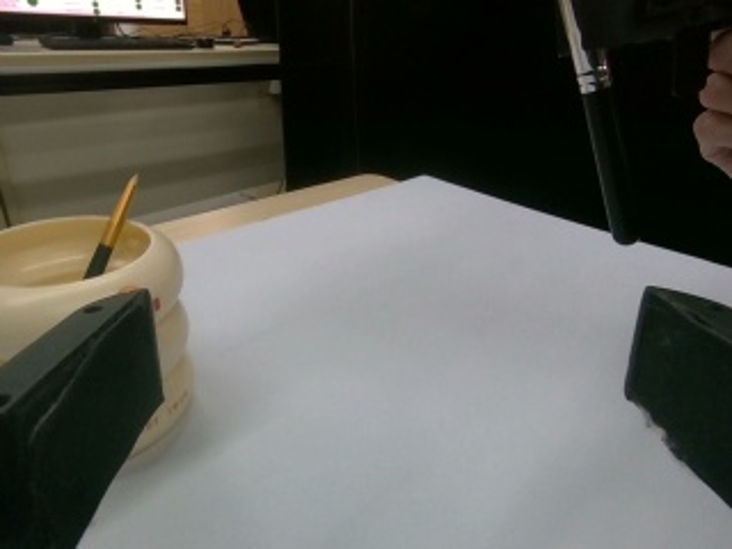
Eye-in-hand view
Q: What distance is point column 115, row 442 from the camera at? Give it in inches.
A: Somewhere near 2.9in.
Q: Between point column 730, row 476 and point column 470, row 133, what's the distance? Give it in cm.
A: Approximately 115.9cm.
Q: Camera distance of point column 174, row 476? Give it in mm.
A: The depth is 233mm.
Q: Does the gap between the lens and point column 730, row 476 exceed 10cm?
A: no
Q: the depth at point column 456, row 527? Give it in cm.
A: Estimated at 22.3cm.
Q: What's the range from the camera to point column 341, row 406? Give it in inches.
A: 11.3in.
